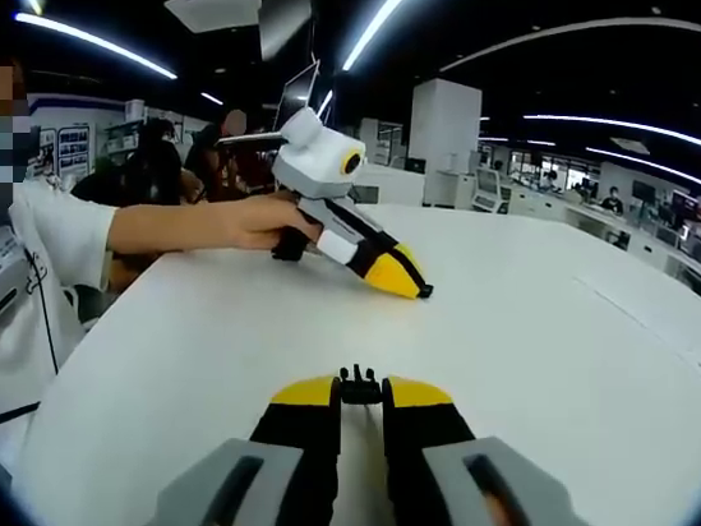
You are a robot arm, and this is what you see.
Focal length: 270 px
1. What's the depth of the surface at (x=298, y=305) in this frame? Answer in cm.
21.5 cm.
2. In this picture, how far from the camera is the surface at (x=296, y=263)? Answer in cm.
29.4 cm.
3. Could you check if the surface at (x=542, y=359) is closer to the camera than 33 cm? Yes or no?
Yes.
